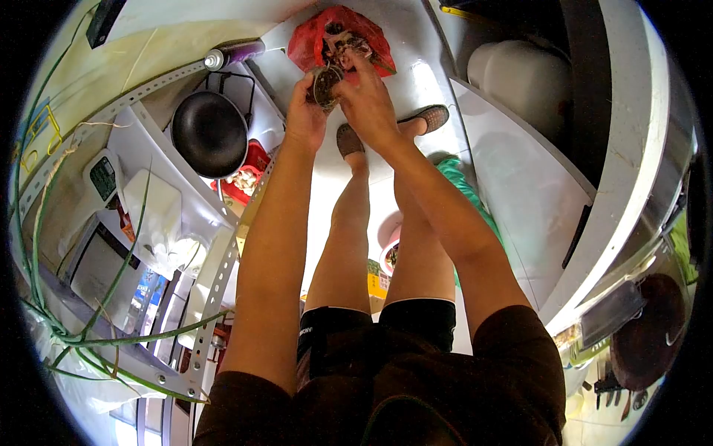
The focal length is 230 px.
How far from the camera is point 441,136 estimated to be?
862mm

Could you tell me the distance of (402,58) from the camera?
0.667 meters

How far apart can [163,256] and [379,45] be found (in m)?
0.855

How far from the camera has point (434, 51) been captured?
24.78 inches

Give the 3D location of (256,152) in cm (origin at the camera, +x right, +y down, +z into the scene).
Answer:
(-35.9, -20.8, 73.8)

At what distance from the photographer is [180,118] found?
568 mm

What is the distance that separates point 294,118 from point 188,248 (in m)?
0.401

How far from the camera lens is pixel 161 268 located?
1.399 feet

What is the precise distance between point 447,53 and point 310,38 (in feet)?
1.539

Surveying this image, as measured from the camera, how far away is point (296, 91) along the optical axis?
0.988ft

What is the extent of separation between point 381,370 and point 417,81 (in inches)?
35.70

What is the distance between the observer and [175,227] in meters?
0.380

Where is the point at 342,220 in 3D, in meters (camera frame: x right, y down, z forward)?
(-0.040, 0.025, 0.631)

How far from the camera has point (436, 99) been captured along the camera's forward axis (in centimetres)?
75.0

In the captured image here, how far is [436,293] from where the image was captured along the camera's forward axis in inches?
18.26

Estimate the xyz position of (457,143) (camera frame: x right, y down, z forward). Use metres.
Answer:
(0.423, -0.286, 0.869)

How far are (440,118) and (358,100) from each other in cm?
57.9
